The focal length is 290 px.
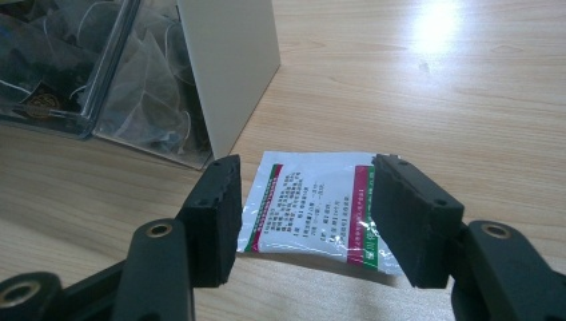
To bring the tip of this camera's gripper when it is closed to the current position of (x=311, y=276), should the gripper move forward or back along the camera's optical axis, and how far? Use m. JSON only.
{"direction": "forward", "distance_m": 0.031}

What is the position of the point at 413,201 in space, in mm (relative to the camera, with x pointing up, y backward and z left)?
(-11, -74, -34)

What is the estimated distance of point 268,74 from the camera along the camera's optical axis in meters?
0.242

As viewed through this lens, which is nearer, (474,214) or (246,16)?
(474,214)

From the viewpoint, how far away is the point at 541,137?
0.576ft

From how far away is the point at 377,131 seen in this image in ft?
0.642

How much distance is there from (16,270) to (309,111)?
0.207 metres

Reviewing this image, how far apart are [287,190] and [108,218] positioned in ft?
0.377

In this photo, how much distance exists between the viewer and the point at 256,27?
21.0 centimetres

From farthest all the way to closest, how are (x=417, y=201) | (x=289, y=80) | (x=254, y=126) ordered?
(x=289, y=80), (x=254, y=126), (x=417, y=201)

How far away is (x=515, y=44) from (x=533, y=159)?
0.402 ft

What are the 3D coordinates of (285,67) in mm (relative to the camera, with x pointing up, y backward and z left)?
(82, -258, -2)

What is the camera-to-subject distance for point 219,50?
16.9 centimetres

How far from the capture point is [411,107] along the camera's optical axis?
0.206 meters

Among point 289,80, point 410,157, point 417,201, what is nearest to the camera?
point 417,201

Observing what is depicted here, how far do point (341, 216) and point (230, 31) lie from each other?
12.7cm

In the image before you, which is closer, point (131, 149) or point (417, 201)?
point (417, 201)

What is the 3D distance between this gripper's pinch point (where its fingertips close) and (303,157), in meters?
0.073

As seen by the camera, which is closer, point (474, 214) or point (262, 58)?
point (474, 214)

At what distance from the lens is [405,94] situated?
0.215 meters

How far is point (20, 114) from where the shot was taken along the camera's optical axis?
0.399ft

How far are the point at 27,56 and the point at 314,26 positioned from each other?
0.782ft

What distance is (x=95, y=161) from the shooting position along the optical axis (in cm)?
21.6

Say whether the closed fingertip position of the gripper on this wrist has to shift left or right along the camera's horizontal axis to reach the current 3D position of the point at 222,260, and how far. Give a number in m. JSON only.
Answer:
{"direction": "left", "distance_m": 0.024}

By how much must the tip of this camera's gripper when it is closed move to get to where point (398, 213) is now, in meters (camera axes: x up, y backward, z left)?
(-0.009, 0.030, -0.024)

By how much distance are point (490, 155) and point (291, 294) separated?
14.2cm

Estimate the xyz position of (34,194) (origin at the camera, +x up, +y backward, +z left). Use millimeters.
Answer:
(-24, -203, 175)
